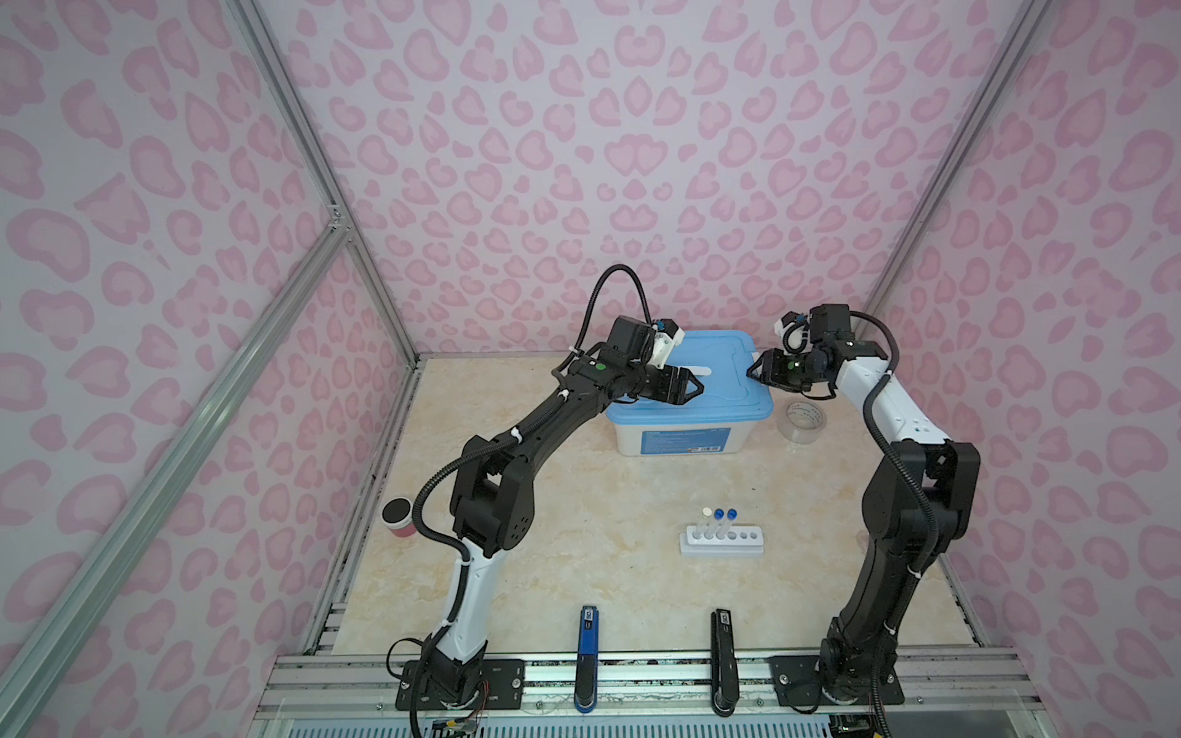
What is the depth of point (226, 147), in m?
0.687
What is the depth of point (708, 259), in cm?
105.7
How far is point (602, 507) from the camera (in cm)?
95.8
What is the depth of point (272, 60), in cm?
73.3
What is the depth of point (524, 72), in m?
0.786
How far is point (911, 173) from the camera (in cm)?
91.2
